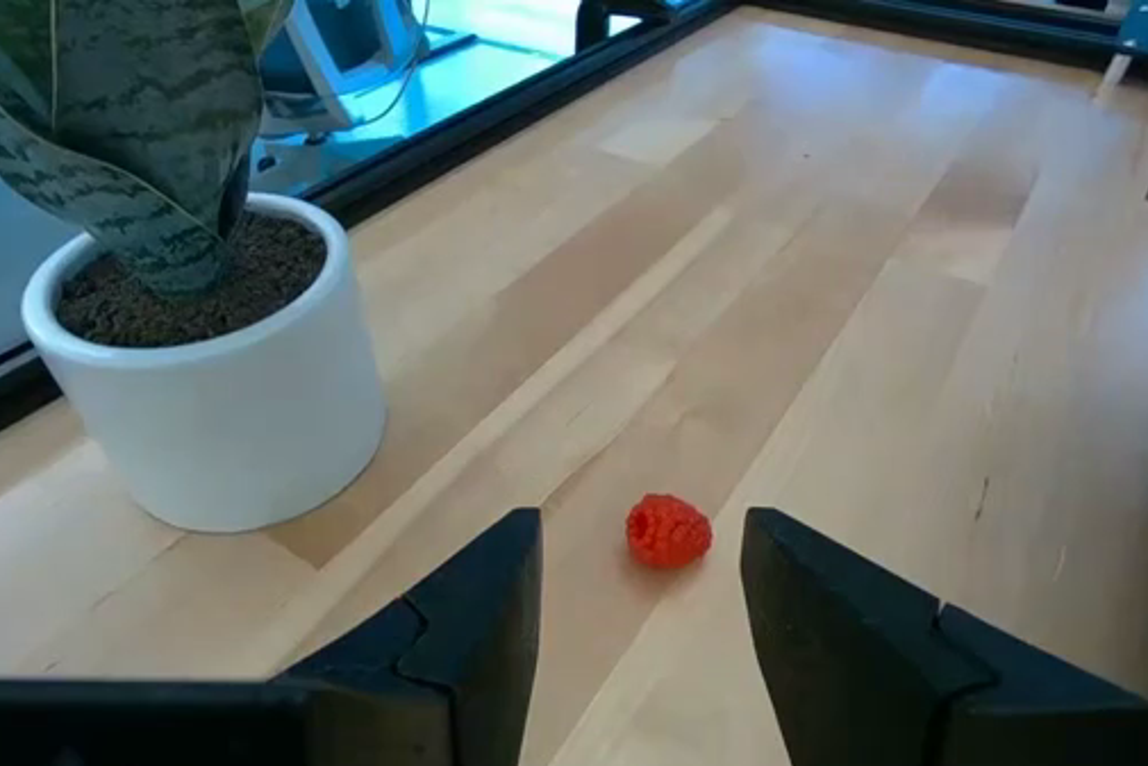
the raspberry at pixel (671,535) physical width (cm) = 2.6
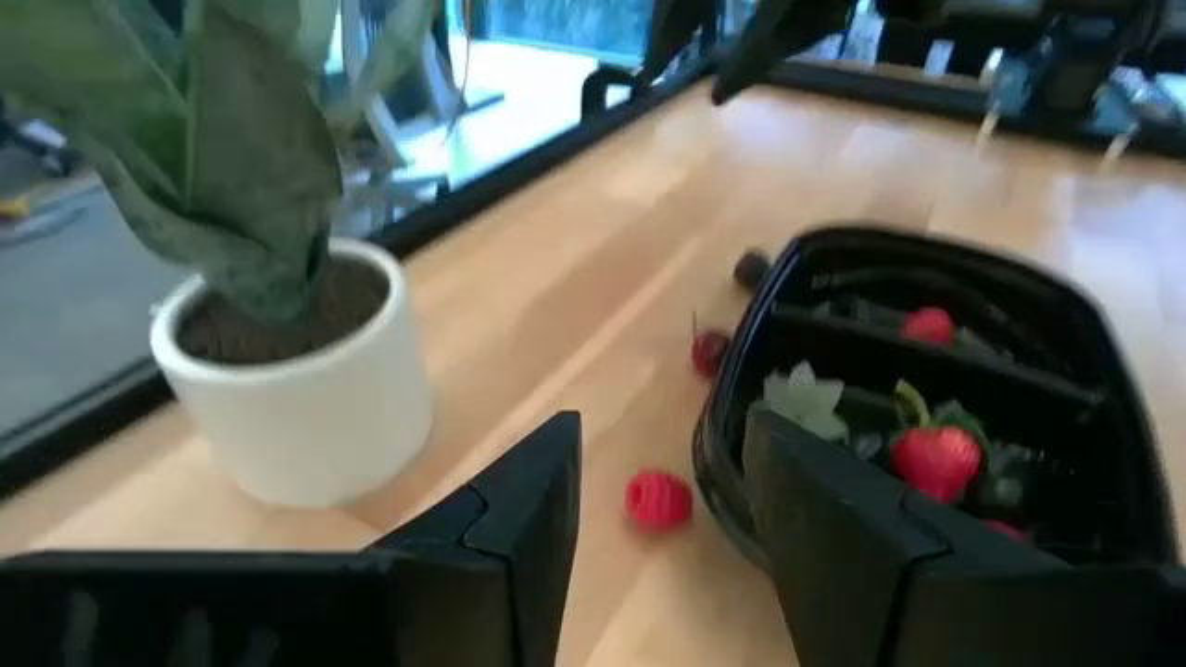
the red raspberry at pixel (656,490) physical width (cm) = 2.6
